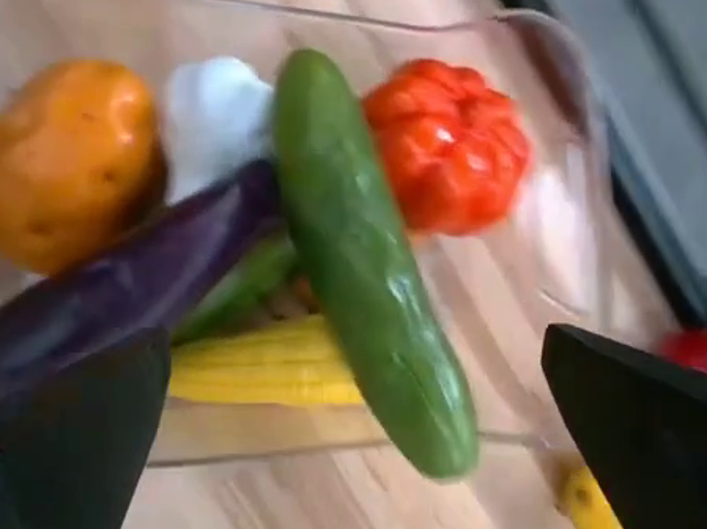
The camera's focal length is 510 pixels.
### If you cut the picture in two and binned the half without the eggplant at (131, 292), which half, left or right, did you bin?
Right

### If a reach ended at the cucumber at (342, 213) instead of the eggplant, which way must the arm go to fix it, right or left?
Left

